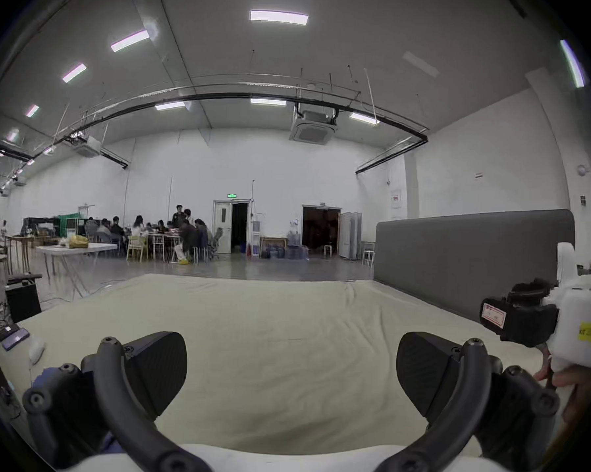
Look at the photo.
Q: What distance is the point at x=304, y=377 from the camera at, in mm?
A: 402 mm.
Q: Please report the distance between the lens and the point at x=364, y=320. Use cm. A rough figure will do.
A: 76 cm.
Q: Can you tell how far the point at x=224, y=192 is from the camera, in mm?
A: 6860 mm.
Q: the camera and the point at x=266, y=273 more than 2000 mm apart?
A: Yep.
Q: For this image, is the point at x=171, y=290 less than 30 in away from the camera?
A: Nope.
